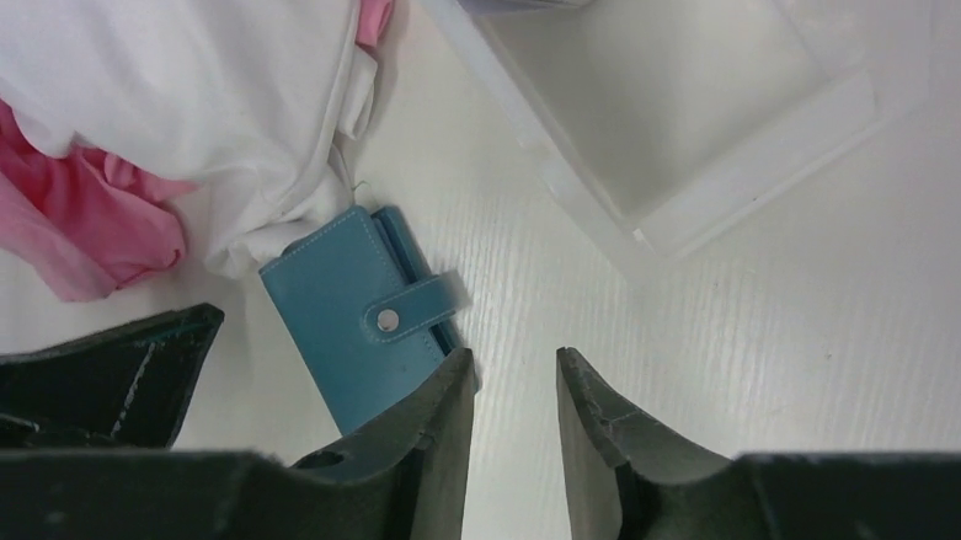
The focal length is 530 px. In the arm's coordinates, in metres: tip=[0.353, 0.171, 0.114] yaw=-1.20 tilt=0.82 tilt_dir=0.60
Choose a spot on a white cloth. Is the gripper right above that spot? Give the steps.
White cloth: pixel (197, 85)
Spot straight below the gripper: (569, 311)
Gap right in the image ~ -0.151 m
Gap up in the image ~ 0.098 m
Image right, in the arm's axes = (cos(yaw), sin(yaw)) = (cos(-1.20), sin(-1.20)) = (0.362, -0.932)
Image up, in the arm's axes = (-sin(yaw), cos(yaw)) = (0.932, 0.362)
Move = gap right * image right + gap up * image up = -0.151 * (0.362, -0.932) + 0.098 * (0.932, 0.362) = (0.037, 0.176) m
New position = tip + move = (0.353, 0.171) + (0.037, 0.176) = (0.390, 0.347) m
Length of the move = sqrt(0.037**2 + 0.176**2) = 0.180 m
Lined up (within 0.02 m)? 0.180 >= 0.02, so no
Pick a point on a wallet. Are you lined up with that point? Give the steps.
Wallet: pixel (363, 304)
Spot straight below the gripper: (569, 311)
Gap right in the image ~ -0.099 m
Gap up in the image ~ 0.003 m
Image right, in the arm's axes = (cos(yaw), sin(yaw)) = (cos(-1.20), sin(-1.20)) = (0.362, -0.932)
Image up, in the arm's axes = (-sin(yaw), cos(yaw)) = (0.932, 0.362)
Move = gap right * image right + gap up * image up = -0.099 * (0.362, -0.932) + 0.003 * (0.932, 0.362) = (-0.033, 0.093) m
New position = tip + move = (0.353, 0.171) + (-0.033, 0.093) = (0.320, 0.264) m
Length of the move = sqrt((-0.033)**2 + 0.093**2) = 0.099 m
Lined up (within 0.02 m)? 0.099 >= 0.02, so no
